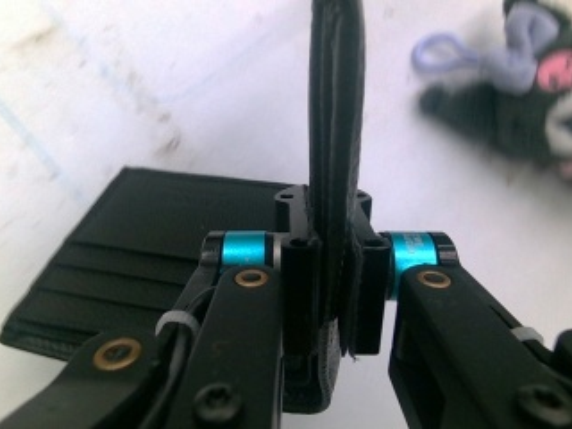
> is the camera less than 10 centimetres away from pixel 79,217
No.
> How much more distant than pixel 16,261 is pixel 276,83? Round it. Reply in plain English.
Close to 3 centimetres.
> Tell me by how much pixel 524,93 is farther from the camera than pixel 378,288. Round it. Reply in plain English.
My estimate is 11 centimetres.
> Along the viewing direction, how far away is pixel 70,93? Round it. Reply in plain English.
Approximately 21 centimetres.
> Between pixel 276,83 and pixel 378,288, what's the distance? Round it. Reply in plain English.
It comes to 17 centimetres.
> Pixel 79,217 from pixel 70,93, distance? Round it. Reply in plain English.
Approximately 7 centimetres.
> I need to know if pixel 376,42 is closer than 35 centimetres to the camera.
Yes.
